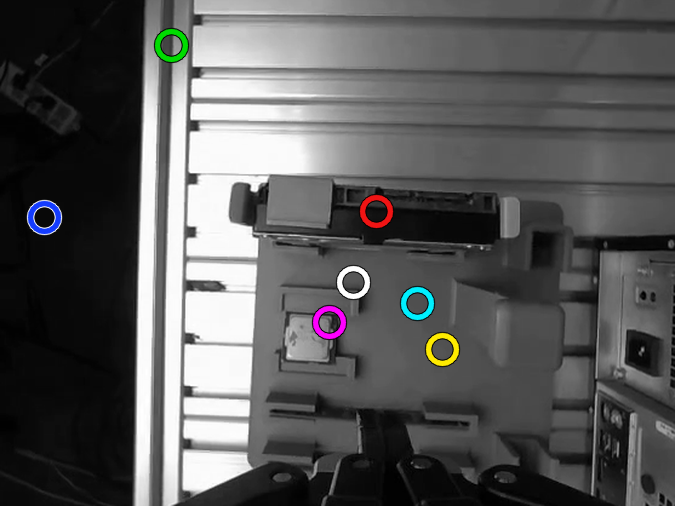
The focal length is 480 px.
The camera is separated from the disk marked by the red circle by 7.8 inches.
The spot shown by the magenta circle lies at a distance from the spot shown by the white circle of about 1.3 inches.
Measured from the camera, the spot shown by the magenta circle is 13.5 inches away.
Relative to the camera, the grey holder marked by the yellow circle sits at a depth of 13.6 inches.
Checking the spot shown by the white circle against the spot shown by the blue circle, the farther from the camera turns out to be the spot shown by the blue circle.
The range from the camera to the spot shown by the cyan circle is 13.6 inches.
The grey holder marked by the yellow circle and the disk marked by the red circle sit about 7.1 inches from each other.
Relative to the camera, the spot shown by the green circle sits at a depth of 14.2 inches.
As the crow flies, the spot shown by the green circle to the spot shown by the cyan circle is 10.5 inches.
